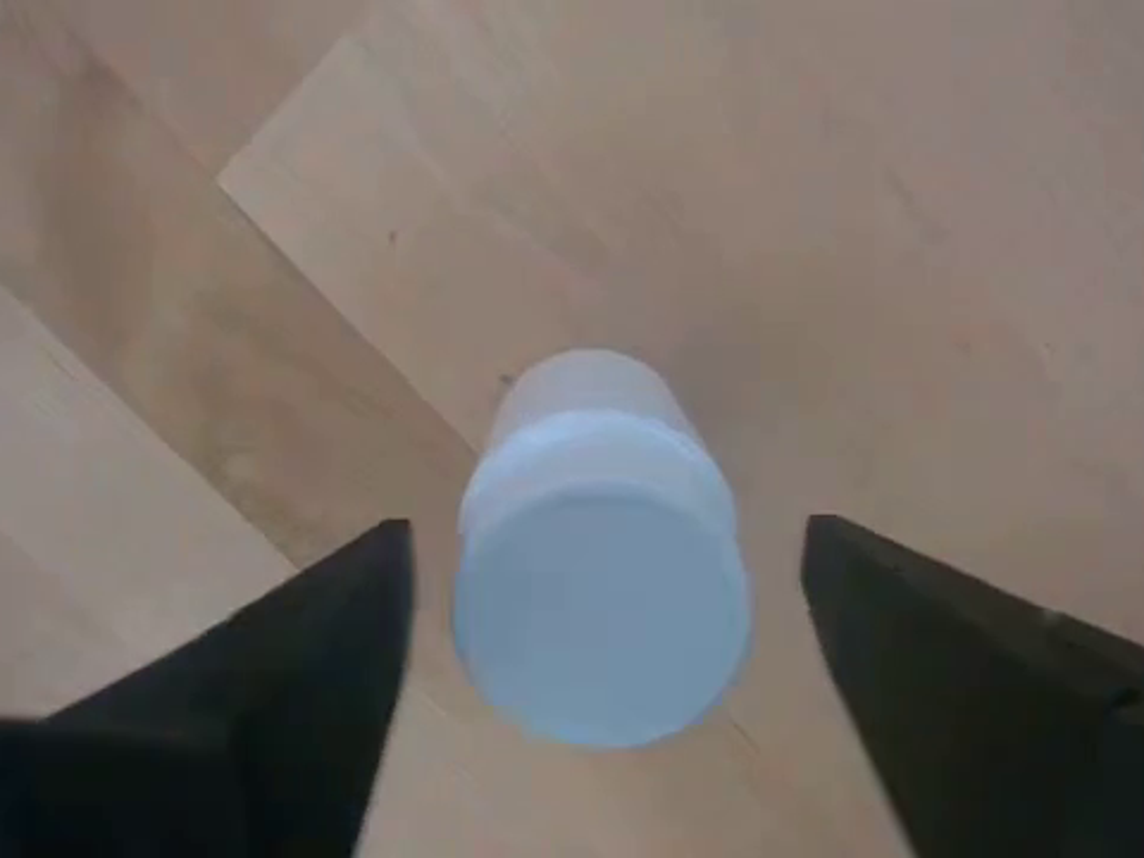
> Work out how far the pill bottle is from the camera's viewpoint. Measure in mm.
99 millimetres.
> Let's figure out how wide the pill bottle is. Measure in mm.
36 millimetres.
